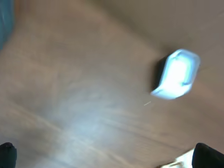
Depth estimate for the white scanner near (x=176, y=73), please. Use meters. about 0.478 m
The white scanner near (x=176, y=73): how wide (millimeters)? about 120 mm
